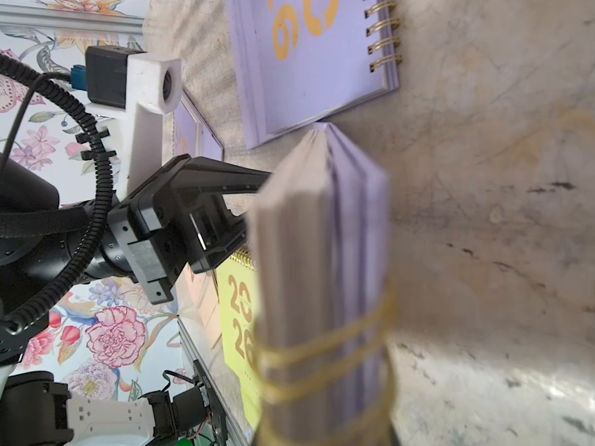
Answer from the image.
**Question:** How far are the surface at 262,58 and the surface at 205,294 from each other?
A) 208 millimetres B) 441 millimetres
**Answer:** B

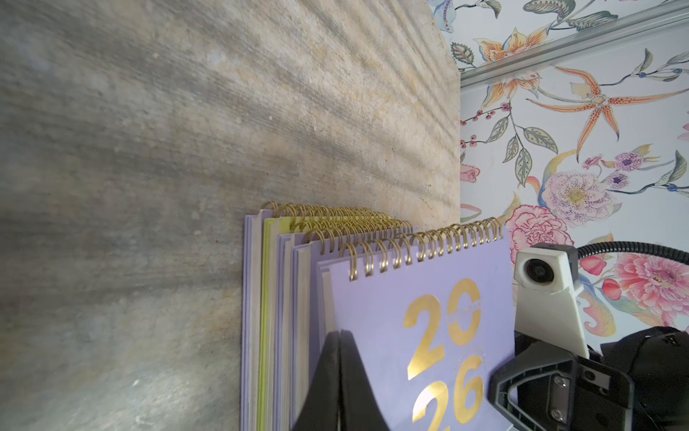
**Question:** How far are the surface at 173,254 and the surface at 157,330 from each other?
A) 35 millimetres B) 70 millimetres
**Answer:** A

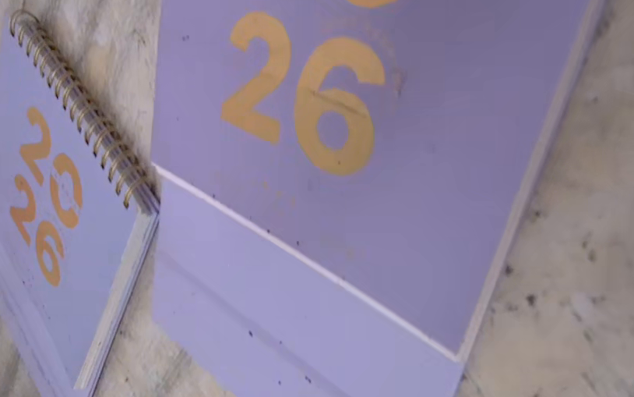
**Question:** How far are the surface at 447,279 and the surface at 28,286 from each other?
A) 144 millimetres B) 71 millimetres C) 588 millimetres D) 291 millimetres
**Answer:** D

